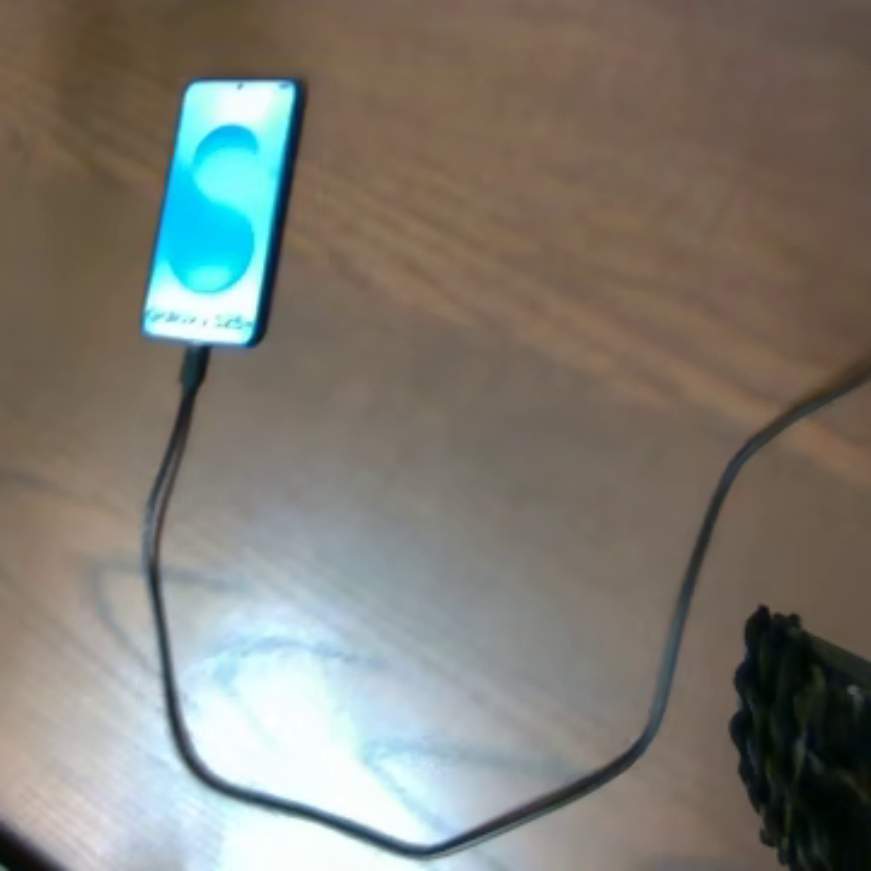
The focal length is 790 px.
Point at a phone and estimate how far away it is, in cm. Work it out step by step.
Pixel: (240, 117)
Opposite edges: (200, 342), (245, 80)
Apparent span = √((245 − 200)² + (342 − 80)²) = 266 px
Physical span ≈ 15.6 cm
Distance = focal length × physical span ÷ apparent span = 790 × 15.6 ÷ 266 = 46.3 cm
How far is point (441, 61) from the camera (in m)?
0.435
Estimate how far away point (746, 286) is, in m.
0.381
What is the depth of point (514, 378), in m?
0.408
